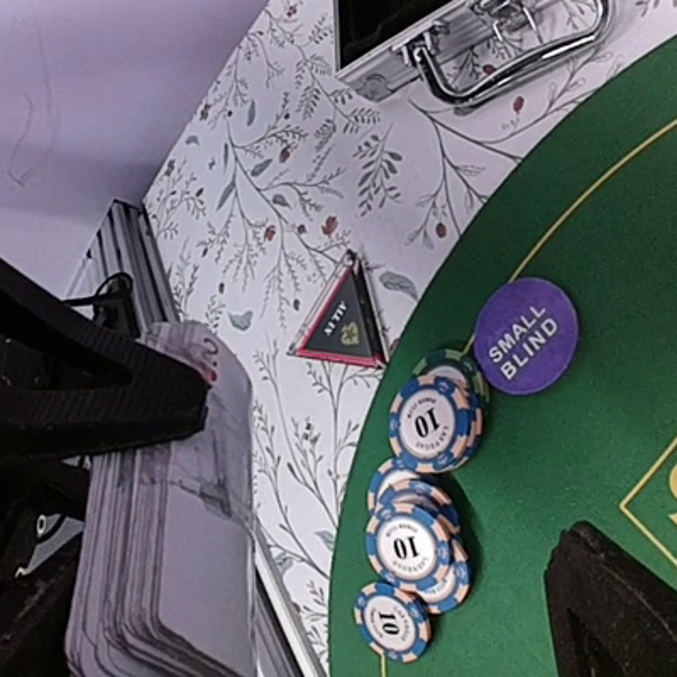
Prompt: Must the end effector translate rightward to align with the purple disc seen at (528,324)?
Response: Yep

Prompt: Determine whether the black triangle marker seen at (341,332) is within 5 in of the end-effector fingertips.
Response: Nope

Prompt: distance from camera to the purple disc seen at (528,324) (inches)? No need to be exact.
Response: ~9 in

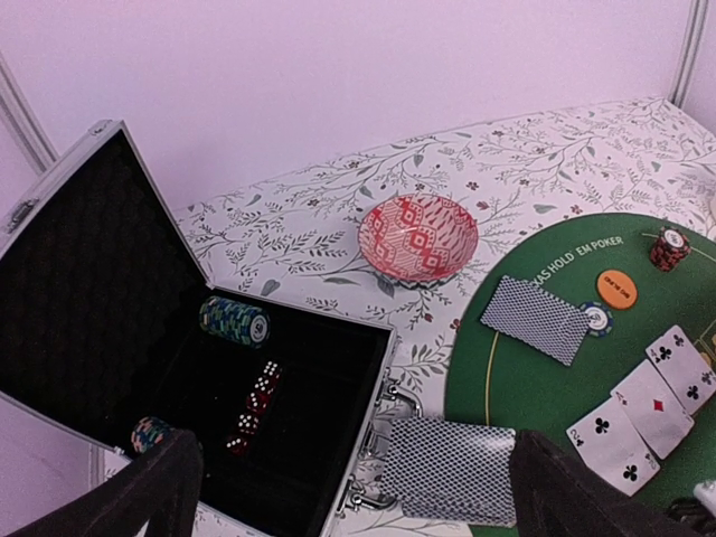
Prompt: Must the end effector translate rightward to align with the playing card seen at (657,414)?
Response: Yep

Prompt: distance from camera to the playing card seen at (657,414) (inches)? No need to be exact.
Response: ~10 in

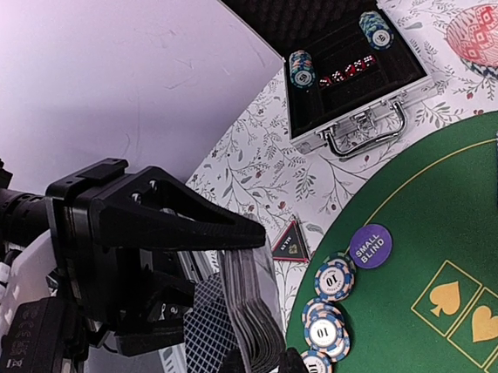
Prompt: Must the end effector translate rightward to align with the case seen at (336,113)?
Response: Yep

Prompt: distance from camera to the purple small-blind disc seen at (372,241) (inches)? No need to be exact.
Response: ~11 in

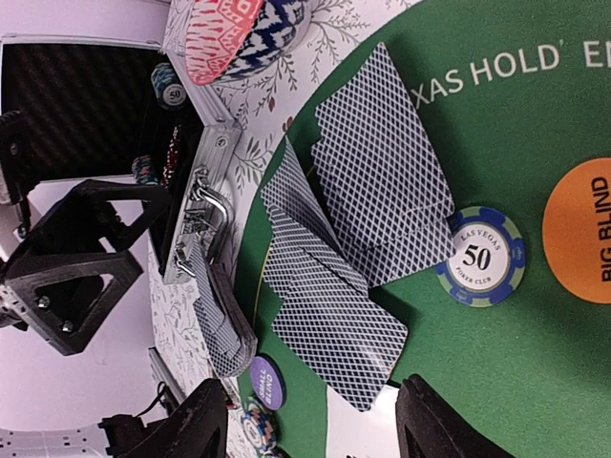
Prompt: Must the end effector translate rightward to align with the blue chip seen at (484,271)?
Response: Yep

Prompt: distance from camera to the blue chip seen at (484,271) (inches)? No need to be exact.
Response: ~4 in

